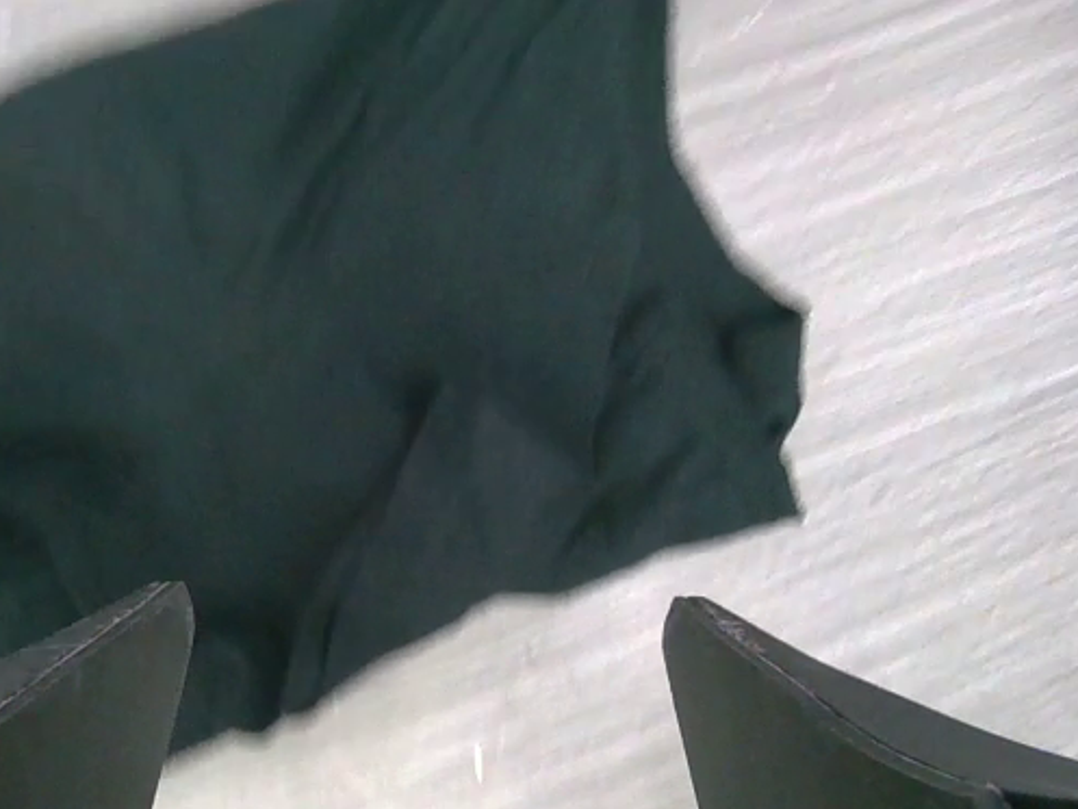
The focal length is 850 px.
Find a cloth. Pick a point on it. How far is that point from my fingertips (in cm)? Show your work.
Where the fingertips would meet: at (423, 620), depth: about 14.9 cm
Cloth: at (337, 313), depth: about 26.3 cm
Ahead = object depth - fingertip depth = 26.3 - 14.9 = 11.4 cm
Right of the fingertips: about -2.9 cm
Down from the fingertips: about -8.1 cm
Straight-line distance = sqrt(ahead^2 + right^2 + down^2) = sqrt(11.4^2 + (-2.9)^2 + (-8.1)^2) = 14.3 cm
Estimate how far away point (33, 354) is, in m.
0.253
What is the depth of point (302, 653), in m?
0.279
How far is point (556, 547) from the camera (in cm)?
27.8
